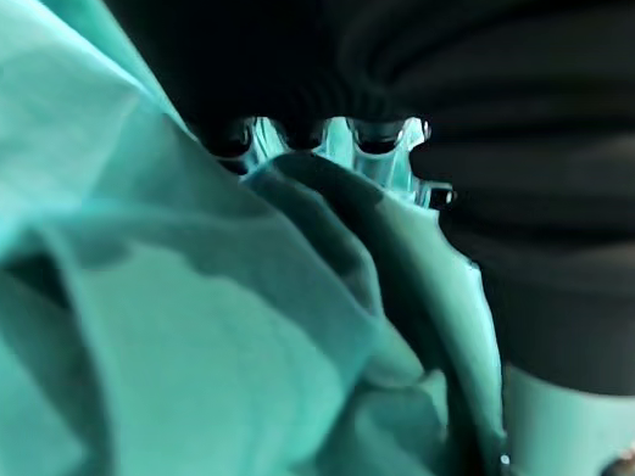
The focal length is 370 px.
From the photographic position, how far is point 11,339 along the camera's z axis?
0.277ft

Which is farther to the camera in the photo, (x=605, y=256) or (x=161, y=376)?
(x=161, y=376)

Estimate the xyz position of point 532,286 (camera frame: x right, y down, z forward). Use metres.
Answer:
(0.037, 0.008, 0.062)

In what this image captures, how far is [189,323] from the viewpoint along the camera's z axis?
9.0 cm

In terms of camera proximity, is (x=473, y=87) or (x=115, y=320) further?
(x=115, y=320)

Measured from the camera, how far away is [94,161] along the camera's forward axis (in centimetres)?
10.6

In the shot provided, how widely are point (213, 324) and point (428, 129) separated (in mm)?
66

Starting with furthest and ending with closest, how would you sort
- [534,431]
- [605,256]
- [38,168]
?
[38,168]
[534,431]
[605,256]

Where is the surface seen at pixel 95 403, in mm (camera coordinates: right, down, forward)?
(-49, 37, 81)

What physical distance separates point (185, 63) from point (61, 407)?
0.081 metres

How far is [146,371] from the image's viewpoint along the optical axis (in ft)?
0.272

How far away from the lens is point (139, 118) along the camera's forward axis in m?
0.111

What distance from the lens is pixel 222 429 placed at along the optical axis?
8.2 centimetres

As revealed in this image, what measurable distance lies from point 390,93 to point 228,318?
64 millimetres

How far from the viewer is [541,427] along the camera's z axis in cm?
7.3

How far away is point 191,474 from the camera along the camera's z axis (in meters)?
0.079

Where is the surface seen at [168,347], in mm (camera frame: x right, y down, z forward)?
(-35, 26, 86)

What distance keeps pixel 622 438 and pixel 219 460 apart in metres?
0.083

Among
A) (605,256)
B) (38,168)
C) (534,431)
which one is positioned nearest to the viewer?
(605,256)

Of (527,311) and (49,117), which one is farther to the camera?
(49,117)

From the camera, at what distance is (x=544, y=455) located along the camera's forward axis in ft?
0.247

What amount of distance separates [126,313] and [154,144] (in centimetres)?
5.0

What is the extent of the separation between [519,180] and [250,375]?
7.0 cm
